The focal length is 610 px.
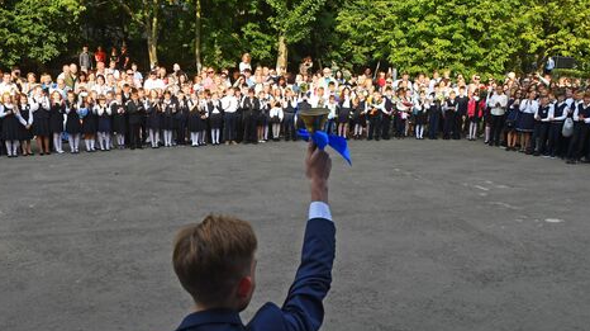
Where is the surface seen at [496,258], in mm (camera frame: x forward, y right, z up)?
(9060, 2999, -1373)

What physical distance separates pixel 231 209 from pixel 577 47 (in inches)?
994

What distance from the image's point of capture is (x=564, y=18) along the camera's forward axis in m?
29.8

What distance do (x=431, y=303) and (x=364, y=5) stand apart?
92.1ft

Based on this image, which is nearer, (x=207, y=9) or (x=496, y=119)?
(x=496, y=119)

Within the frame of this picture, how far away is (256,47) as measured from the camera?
33.0m

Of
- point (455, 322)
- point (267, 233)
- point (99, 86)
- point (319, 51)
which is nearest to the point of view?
point (455, 322)

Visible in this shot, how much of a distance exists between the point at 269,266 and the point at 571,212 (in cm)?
677

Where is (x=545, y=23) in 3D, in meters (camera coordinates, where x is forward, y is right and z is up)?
(31.24, 12.79, 7.25)

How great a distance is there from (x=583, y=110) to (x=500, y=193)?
262 inches

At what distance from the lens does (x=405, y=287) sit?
7.79 m

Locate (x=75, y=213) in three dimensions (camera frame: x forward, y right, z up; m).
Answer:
(10.83, -3.88, -0.85)

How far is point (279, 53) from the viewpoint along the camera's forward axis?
105 feet

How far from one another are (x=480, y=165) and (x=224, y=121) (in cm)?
819

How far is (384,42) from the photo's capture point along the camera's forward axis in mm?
31492

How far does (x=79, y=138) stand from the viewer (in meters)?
18.3

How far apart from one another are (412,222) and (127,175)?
6.98 metres

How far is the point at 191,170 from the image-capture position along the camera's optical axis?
15.0m

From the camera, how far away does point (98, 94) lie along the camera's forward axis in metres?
19.1

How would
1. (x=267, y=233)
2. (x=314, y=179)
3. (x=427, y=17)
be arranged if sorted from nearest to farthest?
(x=314, y=179), (x=267, y=233), (x=427, y=17)

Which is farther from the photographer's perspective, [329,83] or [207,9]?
[207,9]

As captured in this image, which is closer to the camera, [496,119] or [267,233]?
[267,233]

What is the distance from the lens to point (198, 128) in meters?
19.5
